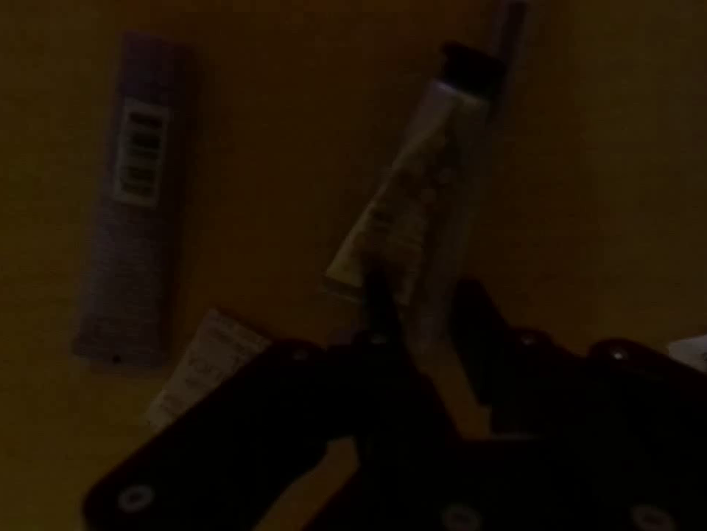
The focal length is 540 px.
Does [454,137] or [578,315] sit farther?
[578,315]

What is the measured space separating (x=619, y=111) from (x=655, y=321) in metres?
0.07

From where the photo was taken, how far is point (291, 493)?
0.18m

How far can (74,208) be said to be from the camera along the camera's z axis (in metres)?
0.15

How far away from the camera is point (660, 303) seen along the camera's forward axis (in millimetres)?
171

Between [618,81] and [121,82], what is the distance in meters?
0.13

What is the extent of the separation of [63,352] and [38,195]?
0.05 m

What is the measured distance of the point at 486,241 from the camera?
164 millimetres

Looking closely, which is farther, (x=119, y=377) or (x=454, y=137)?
(x=119, y=377)

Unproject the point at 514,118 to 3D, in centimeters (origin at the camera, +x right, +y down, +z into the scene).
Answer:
(4.5, -4.2, 15.6)

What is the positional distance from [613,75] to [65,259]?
0.17 meters

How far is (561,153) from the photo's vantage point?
15.9cm

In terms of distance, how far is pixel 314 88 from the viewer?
5.90 inches

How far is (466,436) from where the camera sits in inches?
7.02

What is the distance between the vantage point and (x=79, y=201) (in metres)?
0.15

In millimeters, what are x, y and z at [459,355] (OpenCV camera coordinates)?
(32, 28, 168)
